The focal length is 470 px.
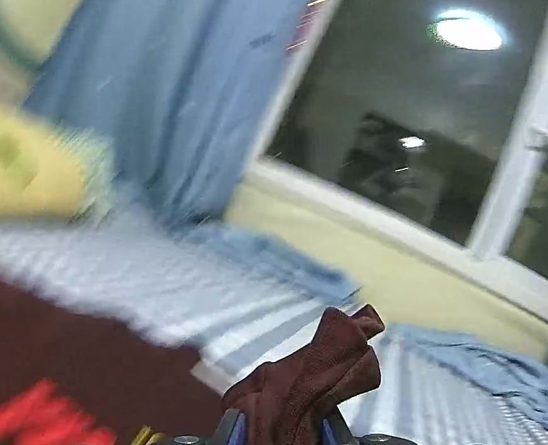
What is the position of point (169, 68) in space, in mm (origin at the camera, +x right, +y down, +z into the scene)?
(-330, -505, 1427)

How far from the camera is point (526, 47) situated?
55.46 inches

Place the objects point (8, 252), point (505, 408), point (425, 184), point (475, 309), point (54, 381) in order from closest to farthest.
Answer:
1. point (54, 381)
2. point (8, 252)
3. point (505, 408)
4. point (475, 309)
5. point (425, 184)

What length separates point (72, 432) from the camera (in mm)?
290

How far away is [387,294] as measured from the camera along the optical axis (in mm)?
1363

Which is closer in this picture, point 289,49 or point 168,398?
point 168,398

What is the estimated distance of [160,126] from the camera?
1420mm

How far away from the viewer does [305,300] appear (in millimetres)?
1162

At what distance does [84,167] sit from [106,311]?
0.537 m

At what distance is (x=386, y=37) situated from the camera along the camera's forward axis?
5.045ft

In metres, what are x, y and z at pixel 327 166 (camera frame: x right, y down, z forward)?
(0.175, -0.187, 1.537)

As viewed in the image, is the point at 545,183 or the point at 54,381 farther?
the point at 545,183

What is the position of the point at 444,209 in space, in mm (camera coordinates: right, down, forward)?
(544, -54, 1442)

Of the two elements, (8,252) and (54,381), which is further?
(8,252)

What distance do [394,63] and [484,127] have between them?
37.1cm

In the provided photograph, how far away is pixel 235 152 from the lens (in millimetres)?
1368

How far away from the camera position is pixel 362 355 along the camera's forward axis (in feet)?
0.446

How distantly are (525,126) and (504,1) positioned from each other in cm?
50.9

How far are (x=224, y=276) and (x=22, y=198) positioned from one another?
47.6 centimetres

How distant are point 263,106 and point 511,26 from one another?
945 millimetres

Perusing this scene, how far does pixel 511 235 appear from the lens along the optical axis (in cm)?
135.5

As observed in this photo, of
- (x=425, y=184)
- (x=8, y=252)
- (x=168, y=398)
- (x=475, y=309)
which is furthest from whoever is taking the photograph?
(x=425, y=184)

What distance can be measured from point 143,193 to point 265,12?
0.672 meters
